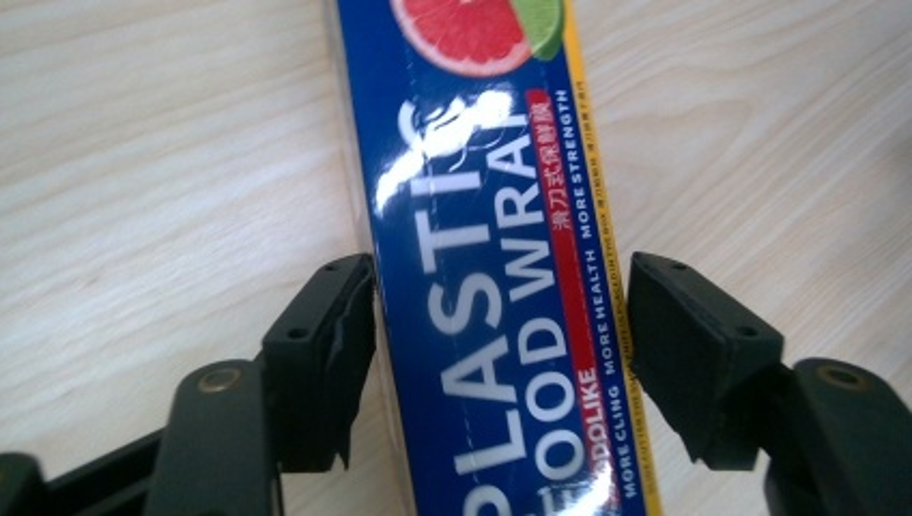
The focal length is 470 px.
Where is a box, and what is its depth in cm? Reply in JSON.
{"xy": [485, 198], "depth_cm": 8.8}
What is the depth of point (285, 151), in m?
0.130
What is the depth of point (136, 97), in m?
0.120
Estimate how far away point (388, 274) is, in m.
0.084
